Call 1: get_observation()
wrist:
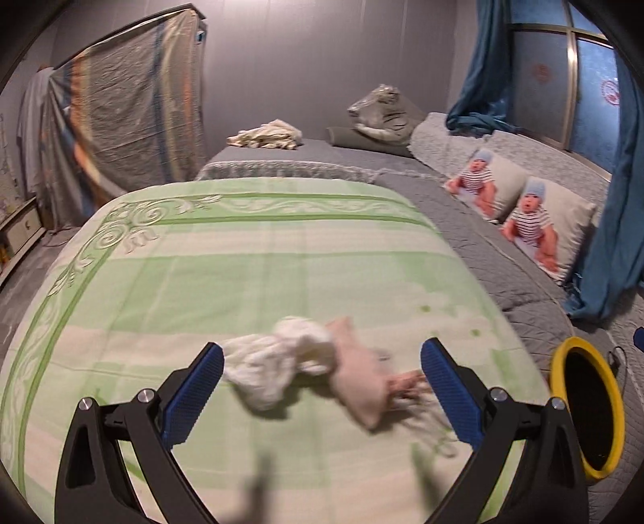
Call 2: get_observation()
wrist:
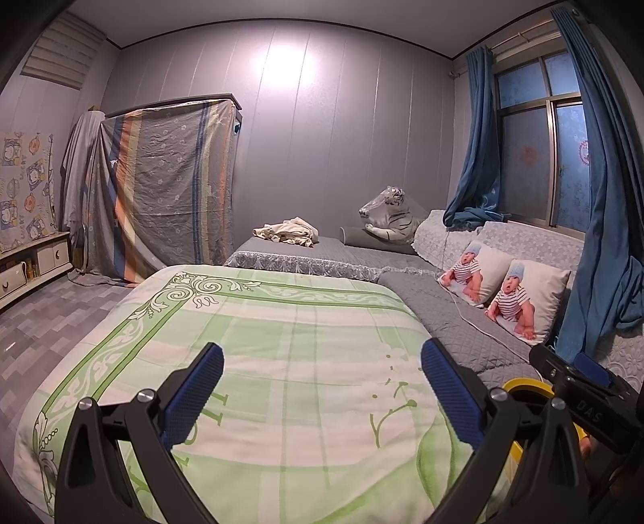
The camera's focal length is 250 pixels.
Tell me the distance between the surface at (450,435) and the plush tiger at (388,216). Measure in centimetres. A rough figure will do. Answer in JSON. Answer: {"answer_cm": 217}
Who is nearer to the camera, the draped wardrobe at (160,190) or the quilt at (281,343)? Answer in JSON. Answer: {"answer": "quilt"}
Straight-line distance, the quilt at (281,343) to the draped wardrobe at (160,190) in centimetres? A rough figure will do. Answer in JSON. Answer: {"answer_cm": 194}
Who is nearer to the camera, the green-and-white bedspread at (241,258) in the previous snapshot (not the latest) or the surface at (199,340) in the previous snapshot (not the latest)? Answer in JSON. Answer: {"answer": "surface at (199,340) in the previous snapshot (not the latest)"}
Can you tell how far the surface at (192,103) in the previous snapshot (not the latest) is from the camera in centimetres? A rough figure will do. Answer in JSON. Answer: {"answer_cm": 124}
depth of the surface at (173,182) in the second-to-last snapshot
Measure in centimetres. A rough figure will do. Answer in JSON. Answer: {"answer_cm": 146}
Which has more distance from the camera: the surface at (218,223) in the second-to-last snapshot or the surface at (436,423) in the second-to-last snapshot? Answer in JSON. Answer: {"answer": "surface at (218,223) in the second-to-last snapshot"}
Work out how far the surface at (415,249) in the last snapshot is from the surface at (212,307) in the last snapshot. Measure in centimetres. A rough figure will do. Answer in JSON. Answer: {"answer_cm": 209}
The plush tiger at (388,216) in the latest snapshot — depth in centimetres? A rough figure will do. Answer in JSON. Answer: {"answer_cm": 222}
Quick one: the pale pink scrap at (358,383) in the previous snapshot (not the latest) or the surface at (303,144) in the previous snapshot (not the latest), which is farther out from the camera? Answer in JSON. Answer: {"answer": "surface at (303,144) in the previous snapshot (not the latest)"}
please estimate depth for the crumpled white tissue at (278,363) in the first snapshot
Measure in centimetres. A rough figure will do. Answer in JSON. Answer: {"answer_cm": 16}
